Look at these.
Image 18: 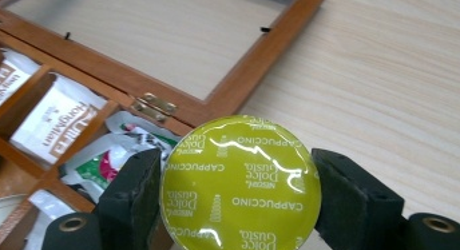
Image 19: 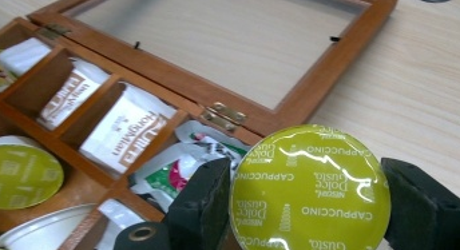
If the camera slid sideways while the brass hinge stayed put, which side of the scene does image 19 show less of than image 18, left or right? Right
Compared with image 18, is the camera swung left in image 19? Yes
